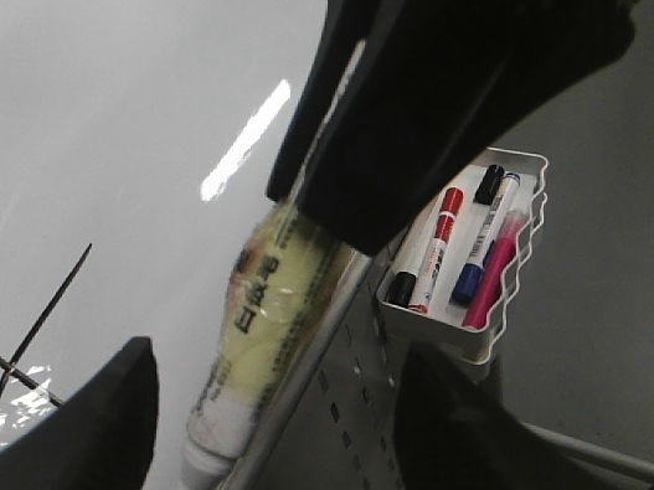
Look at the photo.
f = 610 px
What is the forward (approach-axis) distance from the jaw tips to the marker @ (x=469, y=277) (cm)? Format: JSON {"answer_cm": 34.0}
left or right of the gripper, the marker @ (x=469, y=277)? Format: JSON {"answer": "right"}
